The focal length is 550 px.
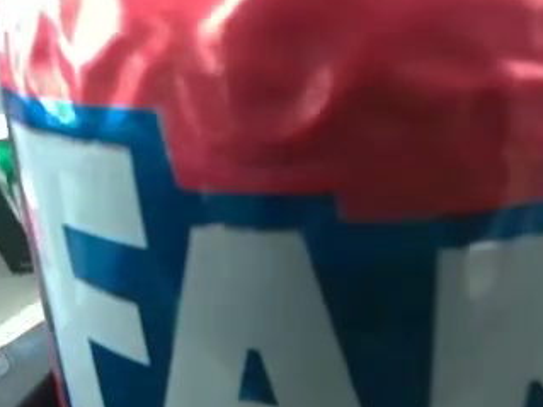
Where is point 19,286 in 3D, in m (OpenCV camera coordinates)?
(-1.055, 0.348, 2.243)

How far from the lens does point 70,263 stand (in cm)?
5.9

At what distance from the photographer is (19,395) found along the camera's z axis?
0.06 m

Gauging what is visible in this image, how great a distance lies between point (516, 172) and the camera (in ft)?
0.17

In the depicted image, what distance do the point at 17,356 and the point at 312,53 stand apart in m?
0.05

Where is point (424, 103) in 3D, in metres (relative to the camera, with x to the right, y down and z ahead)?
(0.013, -0.009, 0.048)

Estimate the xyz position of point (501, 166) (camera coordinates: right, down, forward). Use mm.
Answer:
(20, -3, 50)

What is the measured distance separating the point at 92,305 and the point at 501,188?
4.2 cm

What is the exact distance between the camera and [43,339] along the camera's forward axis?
74 millimetres

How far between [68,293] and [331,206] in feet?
0.10

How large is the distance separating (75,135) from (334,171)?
26 mm

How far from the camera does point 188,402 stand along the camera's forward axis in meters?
0.06

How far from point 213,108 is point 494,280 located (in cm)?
3.1

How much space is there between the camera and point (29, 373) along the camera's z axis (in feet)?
0.21

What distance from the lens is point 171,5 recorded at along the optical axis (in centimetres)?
4.9

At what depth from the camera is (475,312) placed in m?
0.05

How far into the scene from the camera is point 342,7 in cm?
4.8

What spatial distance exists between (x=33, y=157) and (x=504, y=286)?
0.05 m
